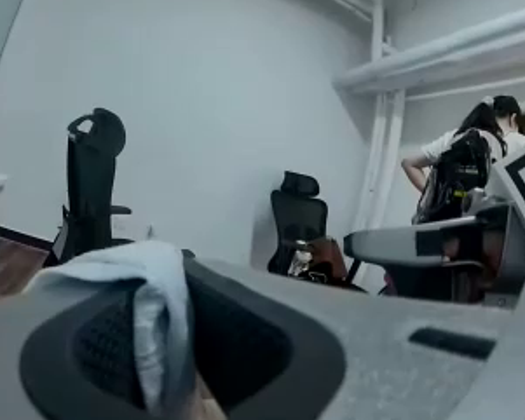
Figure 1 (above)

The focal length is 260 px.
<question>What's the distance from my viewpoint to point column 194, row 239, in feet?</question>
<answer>7.0 ft</answer>
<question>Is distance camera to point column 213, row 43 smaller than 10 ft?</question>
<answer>yes</answer>
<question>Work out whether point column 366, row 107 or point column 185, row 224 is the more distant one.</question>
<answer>point column 366, row 107</answer>
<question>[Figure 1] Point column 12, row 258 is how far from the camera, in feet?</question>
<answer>4.4 ft</answer>
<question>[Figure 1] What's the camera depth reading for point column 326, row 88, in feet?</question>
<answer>8.1 ft</answer>
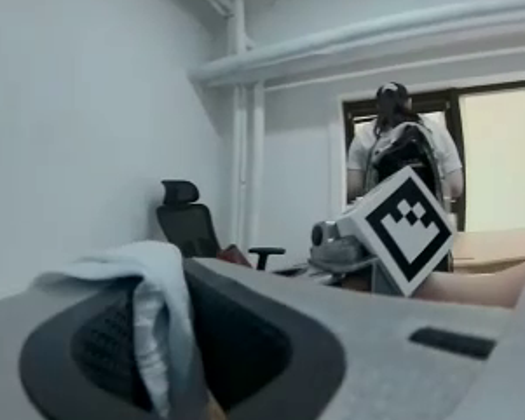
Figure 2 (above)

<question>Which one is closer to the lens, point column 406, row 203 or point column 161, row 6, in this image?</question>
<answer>point column 406, row 203</answer>
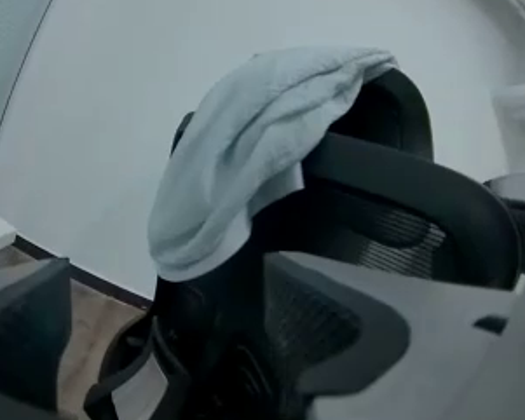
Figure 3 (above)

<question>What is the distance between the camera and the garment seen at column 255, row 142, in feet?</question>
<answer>0.7 ft</answer>
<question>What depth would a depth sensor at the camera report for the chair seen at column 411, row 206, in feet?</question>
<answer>0.7 ft</answer>
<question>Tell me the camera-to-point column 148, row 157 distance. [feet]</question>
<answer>3.8 ft</answer>
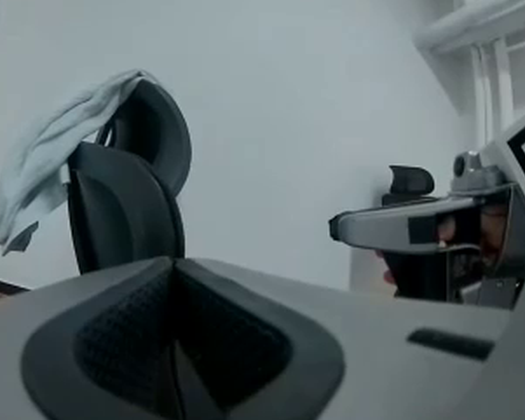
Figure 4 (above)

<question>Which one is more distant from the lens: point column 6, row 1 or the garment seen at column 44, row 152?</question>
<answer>point column 6, row 1</answer>
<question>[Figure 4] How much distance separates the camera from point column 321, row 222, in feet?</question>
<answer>5.5 ft</answer>
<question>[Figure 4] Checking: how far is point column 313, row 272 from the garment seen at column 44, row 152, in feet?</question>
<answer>5.4 ft</answer>
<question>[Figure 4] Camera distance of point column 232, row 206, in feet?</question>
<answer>4.9 ft</answer>
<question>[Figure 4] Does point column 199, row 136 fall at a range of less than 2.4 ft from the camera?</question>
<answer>no</answer>
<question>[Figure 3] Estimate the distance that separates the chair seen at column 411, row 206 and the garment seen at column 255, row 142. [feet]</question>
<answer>0.4 ft</answer>
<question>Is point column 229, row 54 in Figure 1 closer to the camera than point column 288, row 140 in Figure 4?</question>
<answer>no</answer>
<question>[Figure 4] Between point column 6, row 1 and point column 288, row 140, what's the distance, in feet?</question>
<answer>6.0 ft</answer>
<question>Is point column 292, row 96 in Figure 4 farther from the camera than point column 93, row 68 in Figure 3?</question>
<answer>yes</answer>
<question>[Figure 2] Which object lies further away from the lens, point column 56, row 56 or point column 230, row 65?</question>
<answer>point column 230, row 65</answer>
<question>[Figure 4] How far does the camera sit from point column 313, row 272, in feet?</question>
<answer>5.7 ft</answer>
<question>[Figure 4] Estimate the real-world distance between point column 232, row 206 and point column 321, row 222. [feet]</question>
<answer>1.8 ft</answer>
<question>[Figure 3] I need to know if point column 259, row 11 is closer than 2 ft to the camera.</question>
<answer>no</answer>
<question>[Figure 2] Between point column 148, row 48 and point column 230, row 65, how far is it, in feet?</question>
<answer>2.2 ft</answer>
